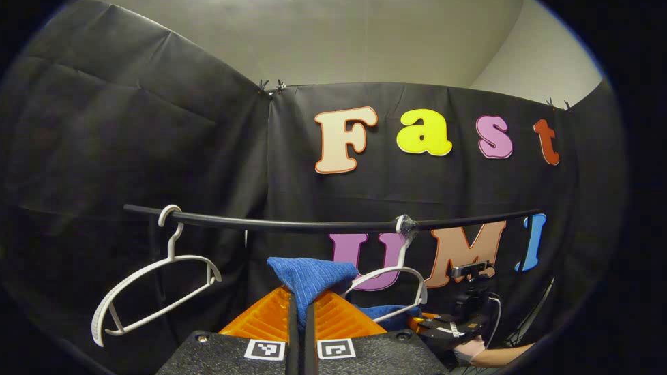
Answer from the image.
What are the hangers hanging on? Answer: A black rod
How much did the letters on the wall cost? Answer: Can't tell from the photo
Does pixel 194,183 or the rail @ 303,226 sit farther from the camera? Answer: pixel 194,183
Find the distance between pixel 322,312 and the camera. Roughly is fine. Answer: ~102 millimeters
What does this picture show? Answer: A gripper with orange fingers holds blue fabric near white hangers on a black rod, with colorful letters on a black backdrop behind.
